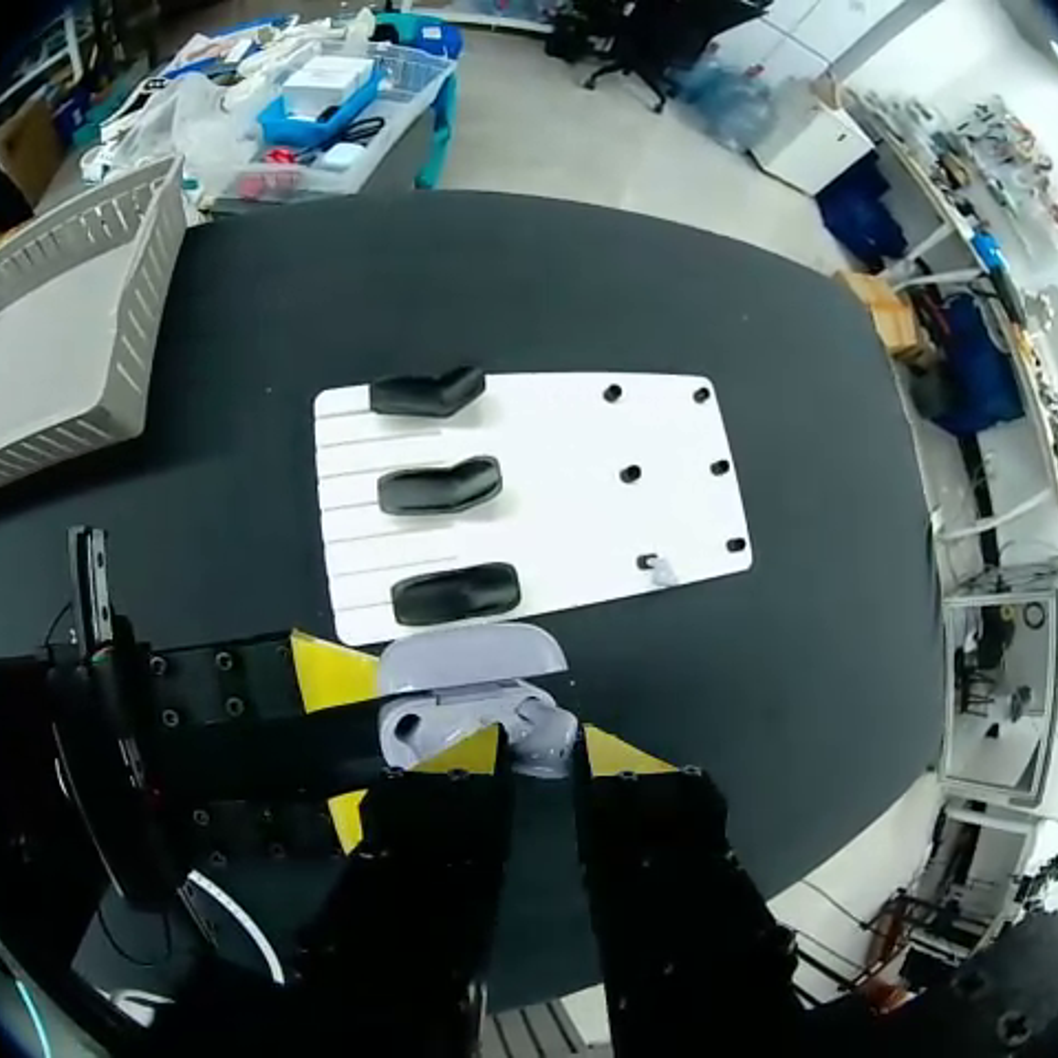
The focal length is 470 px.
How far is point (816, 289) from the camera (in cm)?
44.5
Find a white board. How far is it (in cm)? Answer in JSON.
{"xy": [567, 519], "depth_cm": 30.0}
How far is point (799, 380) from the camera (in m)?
0.400
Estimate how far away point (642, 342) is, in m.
0.343
